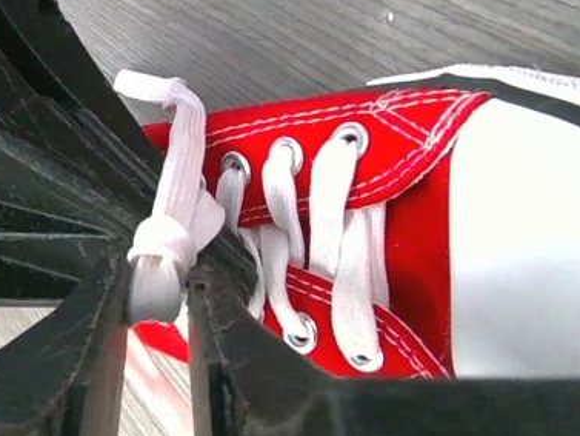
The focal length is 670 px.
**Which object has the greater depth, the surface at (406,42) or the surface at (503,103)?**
surface at (406,42)

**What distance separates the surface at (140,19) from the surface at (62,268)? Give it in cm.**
13.9

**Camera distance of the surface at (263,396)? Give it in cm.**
7.5

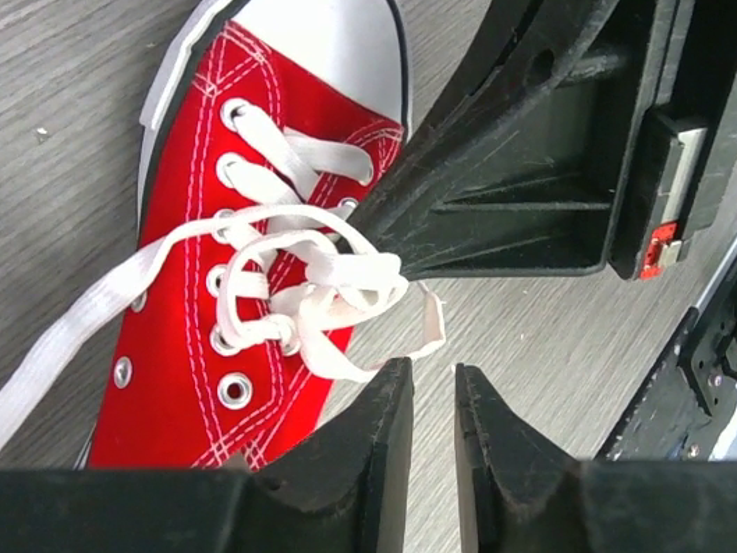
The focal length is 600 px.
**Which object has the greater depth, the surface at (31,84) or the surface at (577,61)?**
surface at (31,84)

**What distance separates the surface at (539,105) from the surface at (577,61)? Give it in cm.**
1.9

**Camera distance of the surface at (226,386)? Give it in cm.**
17.0

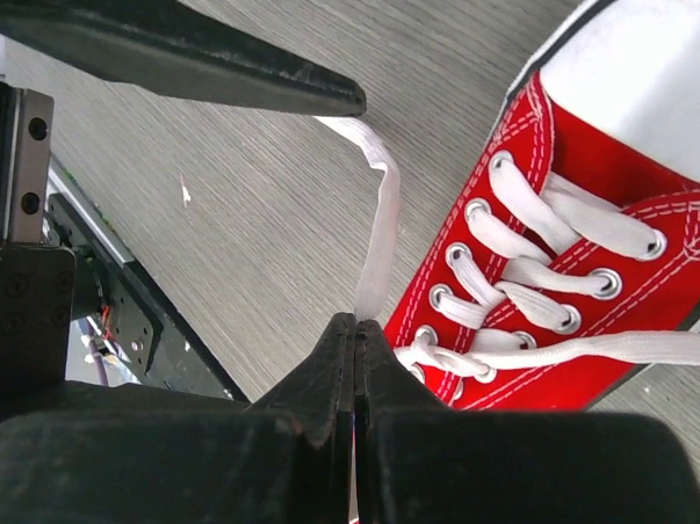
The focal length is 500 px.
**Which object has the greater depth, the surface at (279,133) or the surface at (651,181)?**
surface at (279,133)

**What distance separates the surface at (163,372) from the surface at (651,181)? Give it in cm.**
41.4

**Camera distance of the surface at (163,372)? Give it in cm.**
44.4

